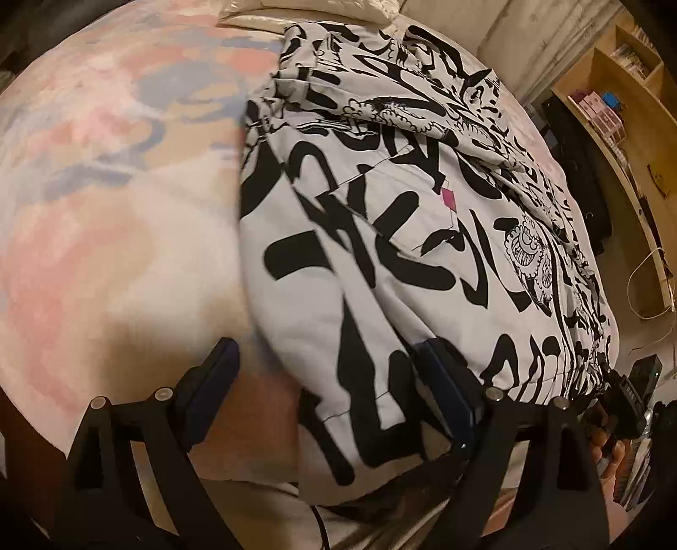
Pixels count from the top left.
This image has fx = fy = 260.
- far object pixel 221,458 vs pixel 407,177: pixel 407,177
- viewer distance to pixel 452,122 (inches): 10.7
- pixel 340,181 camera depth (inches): 7.2
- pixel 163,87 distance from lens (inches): 7.0
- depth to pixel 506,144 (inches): 16.9
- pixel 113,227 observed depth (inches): 4.7
